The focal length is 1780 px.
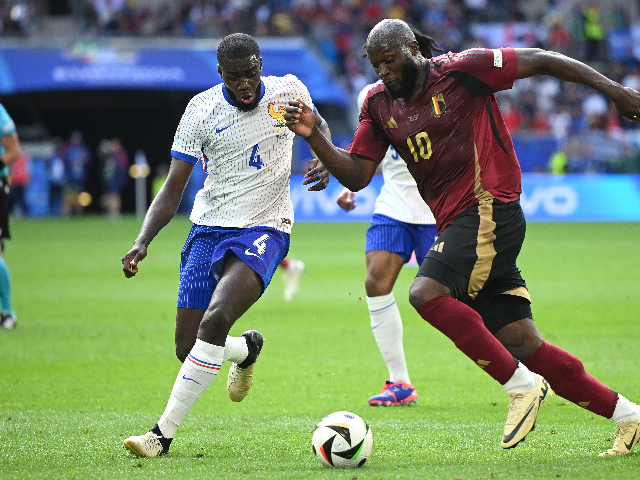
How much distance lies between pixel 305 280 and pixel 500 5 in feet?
149

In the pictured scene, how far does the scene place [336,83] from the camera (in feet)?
200

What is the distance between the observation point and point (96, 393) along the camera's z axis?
41.9 ft

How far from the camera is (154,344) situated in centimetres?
1715

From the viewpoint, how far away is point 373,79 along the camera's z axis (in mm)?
63074

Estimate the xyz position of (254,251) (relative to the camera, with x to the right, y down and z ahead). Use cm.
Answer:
(-37, 6, 1003)

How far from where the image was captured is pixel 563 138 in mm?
56168

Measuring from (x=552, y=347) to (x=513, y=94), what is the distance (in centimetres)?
5628

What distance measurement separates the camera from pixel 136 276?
2848 cm

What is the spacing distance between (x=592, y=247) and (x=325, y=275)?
8.97m

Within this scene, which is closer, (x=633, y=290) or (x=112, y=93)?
(x=633, y=290)

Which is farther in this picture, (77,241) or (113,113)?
(113,113)

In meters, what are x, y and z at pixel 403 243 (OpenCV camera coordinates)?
(0.60, 0.02, 12.79)

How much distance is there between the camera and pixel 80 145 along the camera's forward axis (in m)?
59.0

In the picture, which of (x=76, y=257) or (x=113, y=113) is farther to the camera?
(x=113, y=113)

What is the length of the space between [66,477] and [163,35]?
55274 millimetres

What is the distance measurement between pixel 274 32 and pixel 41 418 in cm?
5278

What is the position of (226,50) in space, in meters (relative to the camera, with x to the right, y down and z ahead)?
(-0.51, -1.02, 9.61)

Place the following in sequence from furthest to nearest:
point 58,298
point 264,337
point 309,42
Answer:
1. point 309,42
2. point 58,298
3. point 264,337

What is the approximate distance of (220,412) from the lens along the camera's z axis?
11.7 metres

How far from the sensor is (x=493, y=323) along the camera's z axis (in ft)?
30.5

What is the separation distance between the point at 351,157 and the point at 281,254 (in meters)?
1.13

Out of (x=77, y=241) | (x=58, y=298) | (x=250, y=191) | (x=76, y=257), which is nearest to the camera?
(x=250, y=191)
